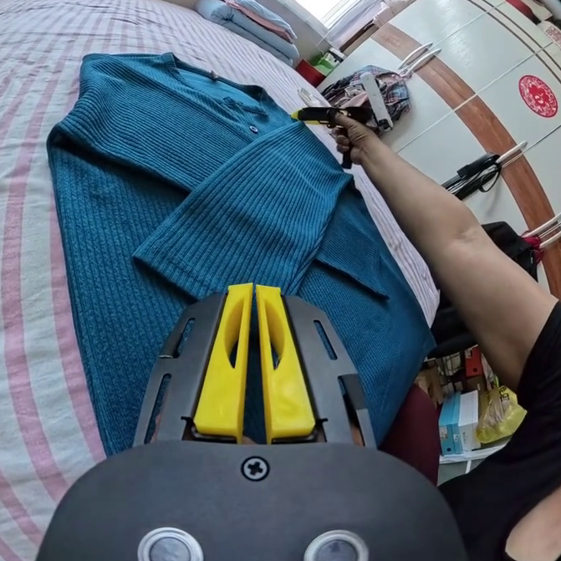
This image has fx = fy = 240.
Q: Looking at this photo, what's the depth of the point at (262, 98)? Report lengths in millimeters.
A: Roughly 563 mm.
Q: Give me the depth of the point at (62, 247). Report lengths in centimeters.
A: Roughly 14.5 cm.
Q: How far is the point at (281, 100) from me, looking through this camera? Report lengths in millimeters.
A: Roughly 741 mm.
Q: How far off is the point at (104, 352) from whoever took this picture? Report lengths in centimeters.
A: Roughly 12.8 cm.
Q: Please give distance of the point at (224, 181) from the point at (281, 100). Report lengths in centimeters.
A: Roughly 71.8 cm.
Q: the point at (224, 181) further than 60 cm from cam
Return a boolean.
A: False
